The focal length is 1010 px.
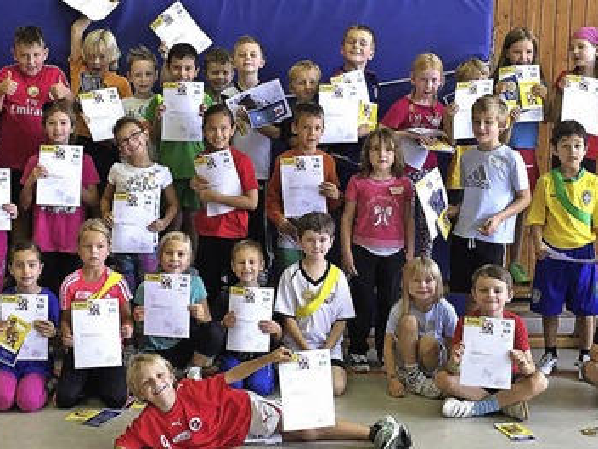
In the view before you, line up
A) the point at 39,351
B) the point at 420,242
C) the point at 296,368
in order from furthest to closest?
the point at 420,242
the point at 39,351
the point at 296,368

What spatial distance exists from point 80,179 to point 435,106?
6.27 ft

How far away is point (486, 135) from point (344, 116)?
733 millimetres

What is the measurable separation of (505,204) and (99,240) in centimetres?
201

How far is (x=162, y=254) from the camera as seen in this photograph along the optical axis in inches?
180

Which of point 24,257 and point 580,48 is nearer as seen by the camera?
point 24,257

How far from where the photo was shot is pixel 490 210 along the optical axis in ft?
16.6

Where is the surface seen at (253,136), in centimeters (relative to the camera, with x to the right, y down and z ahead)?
(-24, -46, 536)

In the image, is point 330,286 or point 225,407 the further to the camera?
point 330,286

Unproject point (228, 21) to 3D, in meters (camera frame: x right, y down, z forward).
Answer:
(-0.41, -1.18, 5.87)

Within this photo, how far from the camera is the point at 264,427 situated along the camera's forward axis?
3.99 m

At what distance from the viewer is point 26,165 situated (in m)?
5.15

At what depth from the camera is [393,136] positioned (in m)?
5.03

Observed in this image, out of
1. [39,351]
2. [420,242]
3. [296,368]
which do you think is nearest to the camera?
[296,368]

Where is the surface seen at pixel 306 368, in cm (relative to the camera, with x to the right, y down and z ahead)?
(3, 54, 381)

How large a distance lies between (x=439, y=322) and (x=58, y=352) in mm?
1979

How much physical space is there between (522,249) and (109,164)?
107 inches

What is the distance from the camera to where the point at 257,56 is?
535cm

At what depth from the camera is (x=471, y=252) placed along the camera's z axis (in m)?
5.12

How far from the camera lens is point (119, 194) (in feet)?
16.1

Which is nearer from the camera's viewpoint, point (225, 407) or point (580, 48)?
point (225, 407)

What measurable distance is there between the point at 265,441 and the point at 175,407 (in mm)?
418

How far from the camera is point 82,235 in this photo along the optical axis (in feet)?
15.0
